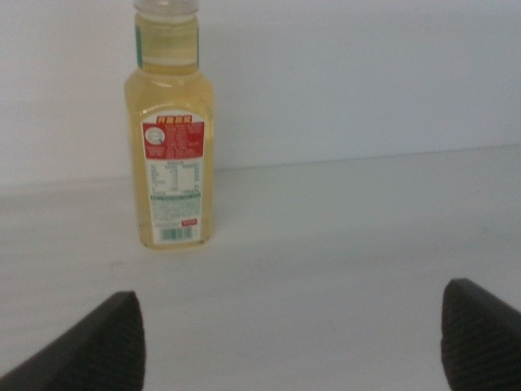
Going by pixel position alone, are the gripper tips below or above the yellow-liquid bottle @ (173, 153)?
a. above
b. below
b. below
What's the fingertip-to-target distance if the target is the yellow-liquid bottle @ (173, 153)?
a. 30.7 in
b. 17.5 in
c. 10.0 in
c. 10.0 in
